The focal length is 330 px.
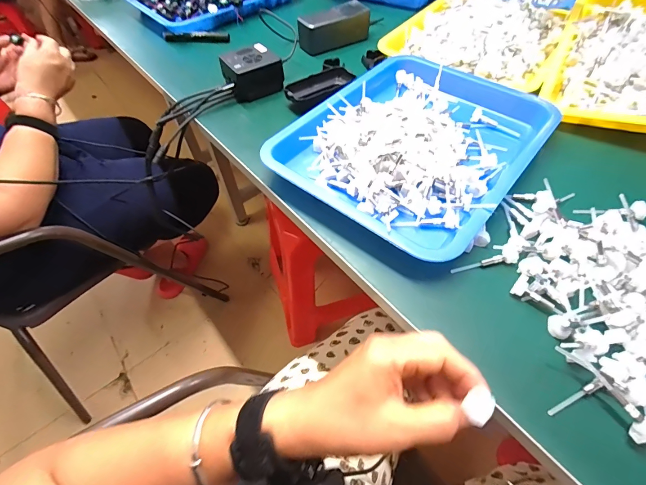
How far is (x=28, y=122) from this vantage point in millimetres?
597

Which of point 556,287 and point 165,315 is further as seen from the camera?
point 165,315

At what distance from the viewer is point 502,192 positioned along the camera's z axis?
0.348 m

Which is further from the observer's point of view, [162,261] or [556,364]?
[162,261]

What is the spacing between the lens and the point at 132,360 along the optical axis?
3.484ft

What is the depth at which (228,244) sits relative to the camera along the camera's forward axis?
1.313m

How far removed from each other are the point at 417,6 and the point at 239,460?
0.836 meters

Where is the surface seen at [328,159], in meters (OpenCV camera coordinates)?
(0.007, -0.100, 0.403)

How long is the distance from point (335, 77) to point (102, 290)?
1096mm

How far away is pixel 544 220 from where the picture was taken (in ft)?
1.137

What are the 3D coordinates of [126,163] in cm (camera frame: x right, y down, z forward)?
(-48.6, -19.7, 82.4)

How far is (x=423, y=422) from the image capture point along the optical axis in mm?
212

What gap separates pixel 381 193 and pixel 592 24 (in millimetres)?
461

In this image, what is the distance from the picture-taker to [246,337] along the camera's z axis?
1088 mm

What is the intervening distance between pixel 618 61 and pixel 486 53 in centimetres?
16.9

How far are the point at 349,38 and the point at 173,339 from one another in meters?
0.991

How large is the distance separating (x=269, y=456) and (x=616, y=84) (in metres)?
0.609

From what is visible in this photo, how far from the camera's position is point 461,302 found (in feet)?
1.038

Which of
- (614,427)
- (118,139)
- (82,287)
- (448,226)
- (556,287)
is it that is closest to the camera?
(614,427)

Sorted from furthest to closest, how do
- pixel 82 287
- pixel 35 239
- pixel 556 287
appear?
pixel 82 287, pixel 35 239, pixel 556 287

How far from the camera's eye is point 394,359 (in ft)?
0.719

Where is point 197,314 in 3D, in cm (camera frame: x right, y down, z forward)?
(-41.4, 23.7, 109.7)
